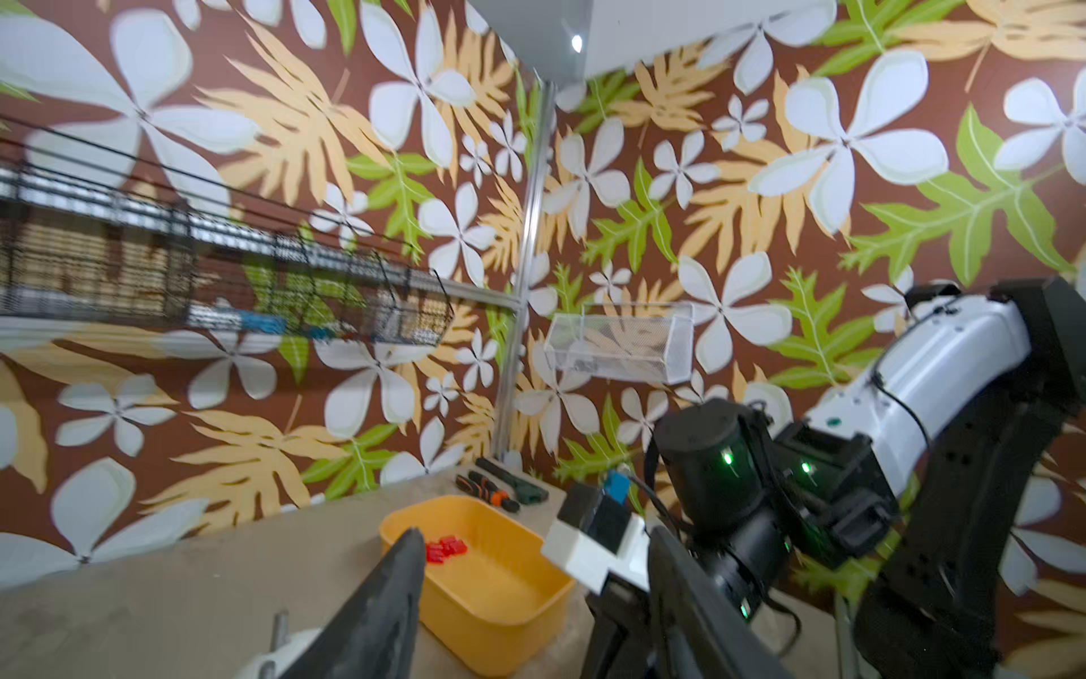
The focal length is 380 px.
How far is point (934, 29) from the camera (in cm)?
57.7
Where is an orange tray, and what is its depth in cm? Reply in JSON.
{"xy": [495, 595], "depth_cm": 48.5}
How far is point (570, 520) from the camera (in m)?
0.218
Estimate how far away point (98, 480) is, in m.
0.460
